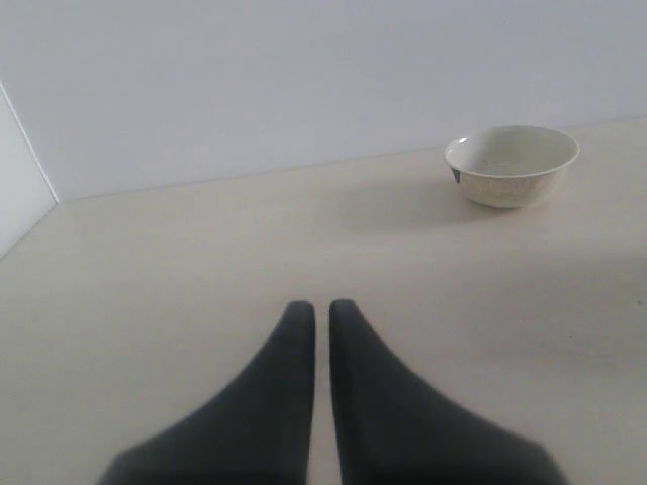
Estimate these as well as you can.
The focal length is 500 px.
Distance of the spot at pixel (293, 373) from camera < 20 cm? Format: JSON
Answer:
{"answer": true}
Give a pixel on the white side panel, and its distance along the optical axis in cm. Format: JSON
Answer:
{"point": [21, 193], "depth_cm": 67.7}
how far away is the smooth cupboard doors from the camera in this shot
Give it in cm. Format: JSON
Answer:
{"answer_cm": null}
